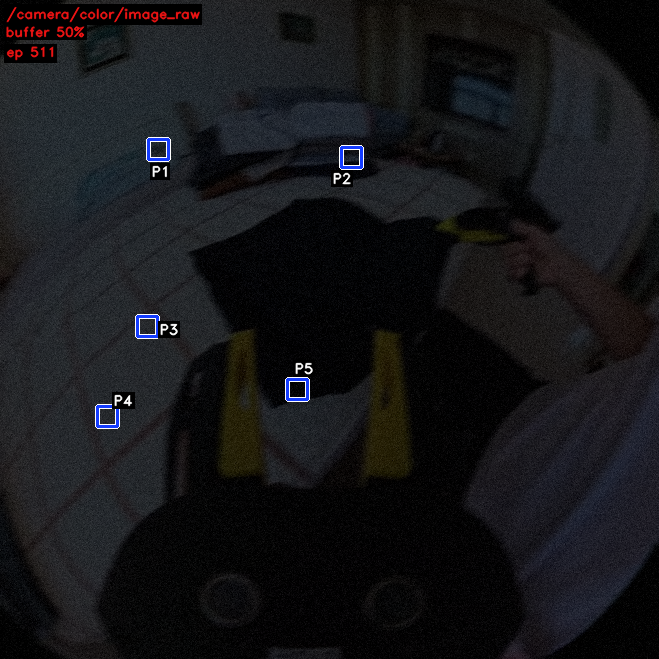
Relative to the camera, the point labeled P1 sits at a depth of 46 in.
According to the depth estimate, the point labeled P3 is 12 in from the camera.
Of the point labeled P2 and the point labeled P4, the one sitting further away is the point labeled P2.
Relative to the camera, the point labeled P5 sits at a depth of 10 in.
